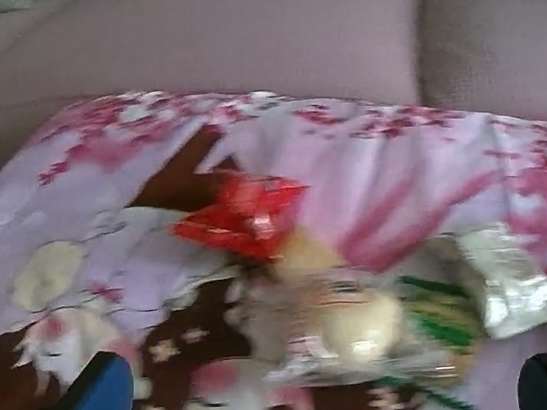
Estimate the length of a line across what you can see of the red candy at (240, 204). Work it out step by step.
Real size ≈ 4.9 cm
Opposite edges: (227, 250), (249, 174)
Size in the image = √((249 - 227)² + (250 - 174)²) = 79 px
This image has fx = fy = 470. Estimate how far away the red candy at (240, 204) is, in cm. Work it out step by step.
Depth = focal length · real size / size in the image = 470 · 4.9 / 79 = 29.2 cm
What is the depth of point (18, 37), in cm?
73.3
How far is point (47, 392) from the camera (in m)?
0.243
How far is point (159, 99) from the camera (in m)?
0.471
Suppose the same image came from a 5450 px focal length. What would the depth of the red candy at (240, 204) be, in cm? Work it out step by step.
Depth = focal length · real size / size in the image = 5450 · 4.9 / 79 = 338.0 cm
